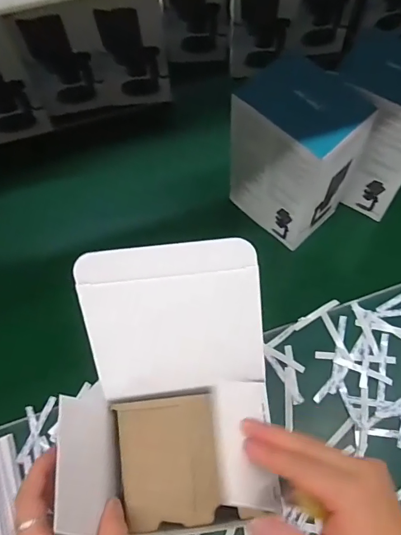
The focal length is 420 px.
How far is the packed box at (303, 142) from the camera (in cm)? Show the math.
Edges: (337, 76), (237, 207)
Actual size: about 24.7 cm
Apparent size = sqrt((337 - 237)^2 + (207 - 76)^2) = 165 px
Distance from the camera = focal length * actual size / apparent size = 420 * 24.7 / 165 = 62.9 cm
